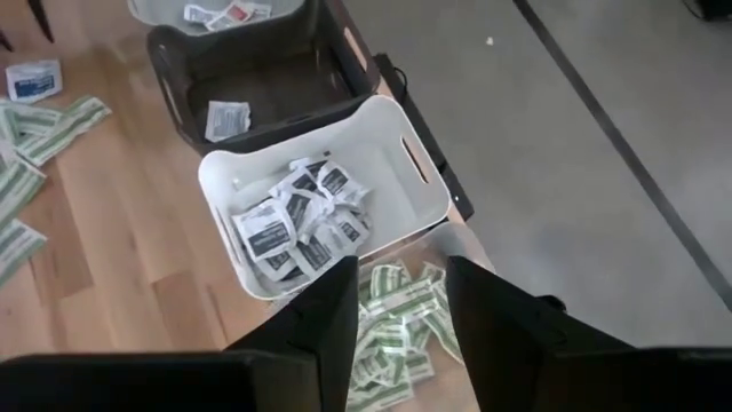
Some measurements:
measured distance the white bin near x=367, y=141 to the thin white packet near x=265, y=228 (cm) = 15.0
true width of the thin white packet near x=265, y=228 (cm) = 4.7
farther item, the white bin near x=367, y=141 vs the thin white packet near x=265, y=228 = white bin
